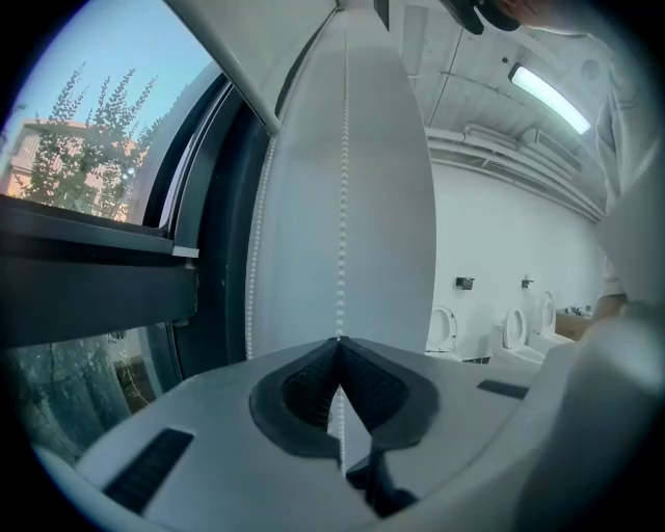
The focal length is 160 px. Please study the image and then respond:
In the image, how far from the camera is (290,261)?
184mm

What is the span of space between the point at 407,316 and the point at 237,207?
0.759 ft

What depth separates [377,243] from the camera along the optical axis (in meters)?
0.164

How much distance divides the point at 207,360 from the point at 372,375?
0.225 metres

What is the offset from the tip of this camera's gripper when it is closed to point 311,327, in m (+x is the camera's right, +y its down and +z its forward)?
(-0.036, 0.023, 0.068)

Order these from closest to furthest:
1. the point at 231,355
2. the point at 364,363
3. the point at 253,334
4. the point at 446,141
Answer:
the point at 364,363, the point at 231,355, the point at 253,334, the point at 446,141

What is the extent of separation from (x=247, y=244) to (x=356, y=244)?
0.454ft

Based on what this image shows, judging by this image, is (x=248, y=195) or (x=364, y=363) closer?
(x=364, y=363)

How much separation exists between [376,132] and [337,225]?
0.140 metres

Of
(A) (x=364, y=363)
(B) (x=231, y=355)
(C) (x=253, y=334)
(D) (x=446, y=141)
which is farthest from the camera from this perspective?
(D) (x=446, y=141)

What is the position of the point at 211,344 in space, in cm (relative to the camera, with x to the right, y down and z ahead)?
(-15.9, 10.4, 15.9)

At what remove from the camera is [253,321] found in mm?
188

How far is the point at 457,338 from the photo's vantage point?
143.1 cm

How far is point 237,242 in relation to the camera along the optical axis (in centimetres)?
16.9

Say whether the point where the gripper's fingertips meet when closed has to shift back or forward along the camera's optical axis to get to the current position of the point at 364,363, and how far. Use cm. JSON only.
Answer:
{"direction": "back", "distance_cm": 3.1}

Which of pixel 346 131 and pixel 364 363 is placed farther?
pixel 346 131

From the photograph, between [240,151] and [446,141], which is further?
[446,141]

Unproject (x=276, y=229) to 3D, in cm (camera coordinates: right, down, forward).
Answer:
(-7.2, -4.4, 18.8)

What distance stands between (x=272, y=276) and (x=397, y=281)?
147 millimetres

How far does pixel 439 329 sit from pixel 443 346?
172mm

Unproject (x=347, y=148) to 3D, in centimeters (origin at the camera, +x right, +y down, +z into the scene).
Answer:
(1.7, -14.9, 17.4)

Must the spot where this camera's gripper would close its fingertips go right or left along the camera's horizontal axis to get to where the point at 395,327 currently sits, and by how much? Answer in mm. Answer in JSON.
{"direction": "right", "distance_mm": 59}

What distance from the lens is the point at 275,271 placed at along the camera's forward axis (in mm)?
187

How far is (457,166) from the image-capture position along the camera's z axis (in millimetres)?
1547

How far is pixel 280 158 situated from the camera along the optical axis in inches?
7.54

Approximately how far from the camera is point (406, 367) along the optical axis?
0.214ft

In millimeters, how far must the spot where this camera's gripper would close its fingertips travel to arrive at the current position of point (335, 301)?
65
